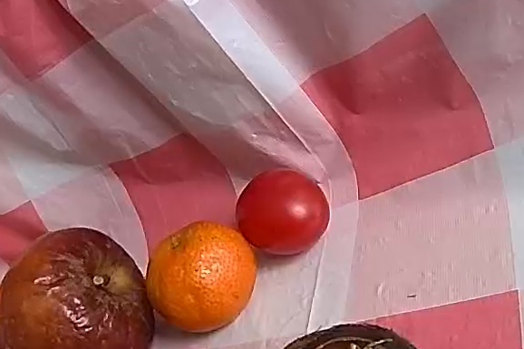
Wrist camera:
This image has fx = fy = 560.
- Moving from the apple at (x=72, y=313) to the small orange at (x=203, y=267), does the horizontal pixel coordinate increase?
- Yes
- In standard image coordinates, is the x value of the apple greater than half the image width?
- No
